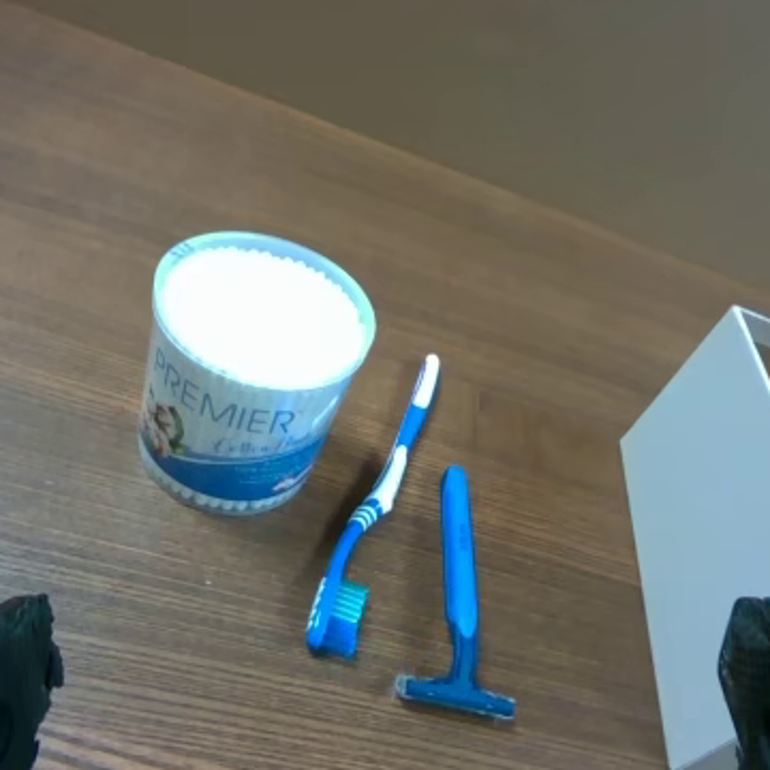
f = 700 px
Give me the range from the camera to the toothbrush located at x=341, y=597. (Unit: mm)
Its depth is about 254 mm.
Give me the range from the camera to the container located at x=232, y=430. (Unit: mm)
Its depth is about 239 mm.
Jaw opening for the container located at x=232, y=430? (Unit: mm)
Somewhere near 67 mm.
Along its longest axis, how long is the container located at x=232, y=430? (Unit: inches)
It's 4.2 in long.
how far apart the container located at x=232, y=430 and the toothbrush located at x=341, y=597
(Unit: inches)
About 2.9 in.
